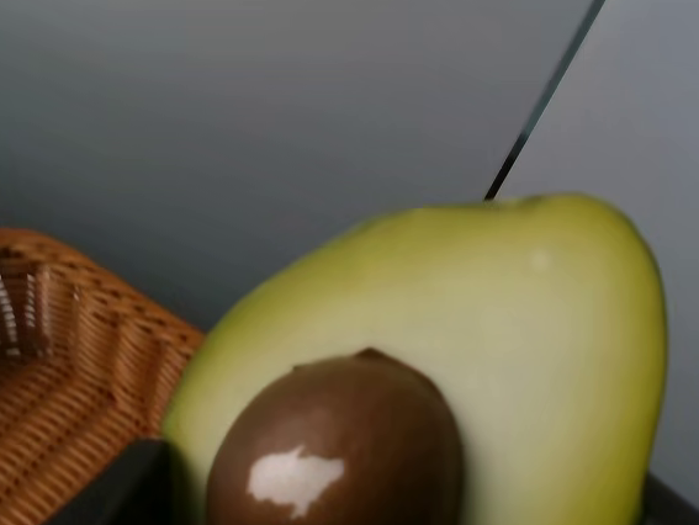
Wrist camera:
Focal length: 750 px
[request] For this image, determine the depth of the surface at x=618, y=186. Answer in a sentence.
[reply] I'd estimate 404 millimeters.
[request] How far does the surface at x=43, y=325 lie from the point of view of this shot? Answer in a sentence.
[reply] It's roughly 404 millimeters from the lens.
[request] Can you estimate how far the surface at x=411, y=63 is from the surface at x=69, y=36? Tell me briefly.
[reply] Somewhere around 272 millimeters.
